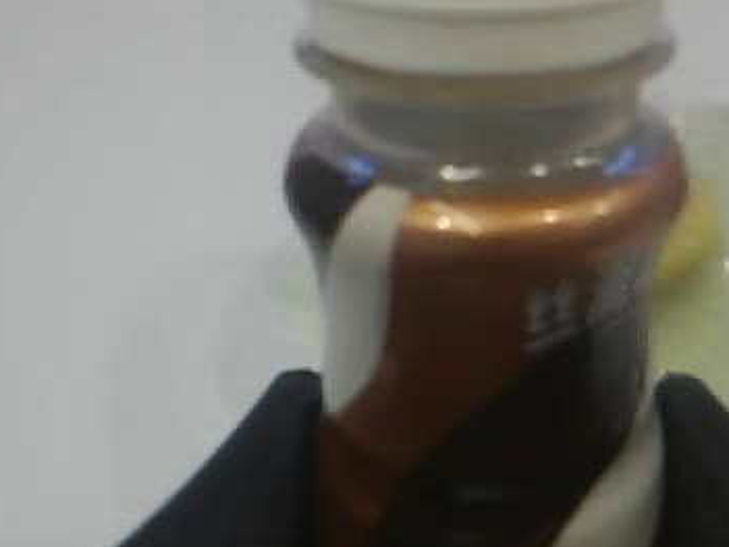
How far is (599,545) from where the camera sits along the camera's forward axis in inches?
3.61

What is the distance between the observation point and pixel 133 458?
0.343m

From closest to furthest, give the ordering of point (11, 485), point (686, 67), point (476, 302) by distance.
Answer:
point (476, 302)
point (11, 485)
point (686, 67)

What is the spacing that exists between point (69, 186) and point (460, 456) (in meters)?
0.436

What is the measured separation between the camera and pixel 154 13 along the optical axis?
67.5 cm

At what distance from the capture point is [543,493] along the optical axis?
8.9cm

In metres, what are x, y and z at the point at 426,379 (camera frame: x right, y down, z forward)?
(0.005, 0.009, 0.086)

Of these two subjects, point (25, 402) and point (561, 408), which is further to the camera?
point (25, 402)

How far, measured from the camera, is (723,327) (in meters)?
0.363

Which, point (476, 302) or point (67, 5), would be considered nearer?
point (476, 302)

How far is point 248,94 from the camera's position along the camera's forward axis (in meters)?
0.565

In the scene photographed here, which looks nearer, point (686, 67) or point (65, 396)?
point (65, 396)

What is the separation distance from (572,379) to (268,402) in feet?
0.126

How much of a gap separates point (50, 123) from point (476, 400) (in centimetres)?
50.3

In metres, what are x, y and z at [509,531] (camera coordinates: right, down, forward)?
(0.013, 0.022, 0.090)

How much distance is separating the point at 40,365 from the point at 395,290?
0.325 metres

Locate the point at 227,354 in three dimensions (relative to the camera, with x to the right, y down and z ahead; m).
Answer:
(-0.049, 0.029, 0.381)

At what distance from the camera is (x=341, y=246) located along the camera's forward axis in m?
0.087

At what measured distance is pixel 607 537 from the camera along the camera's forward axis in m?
0.092

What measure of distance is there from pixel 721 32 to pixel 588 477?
562mm

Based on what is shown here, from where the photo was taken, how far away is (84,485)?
13.17 inches

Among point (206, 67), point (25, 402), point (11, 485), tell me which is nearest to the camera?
point (11, 485)

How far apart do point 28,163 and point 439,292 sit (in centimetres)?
46.8
